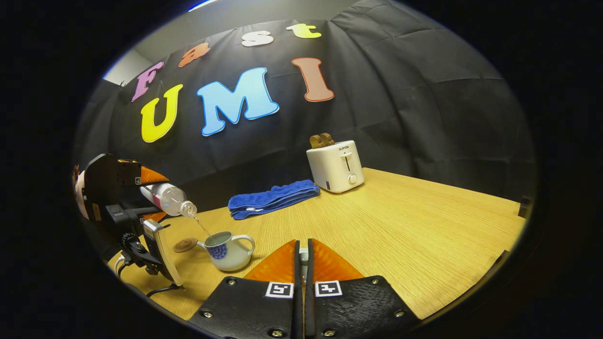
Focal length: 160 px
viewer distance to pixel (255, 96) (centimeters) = 62.7
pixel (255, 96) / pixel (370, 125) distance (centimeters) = 56.7
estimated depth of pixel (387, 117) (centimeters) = 60.4
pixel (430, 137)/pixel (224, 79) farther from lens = pixel (224, 79)
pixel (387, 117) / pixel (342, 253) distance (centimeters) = 67.5
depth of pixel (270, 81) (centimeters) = 63.6
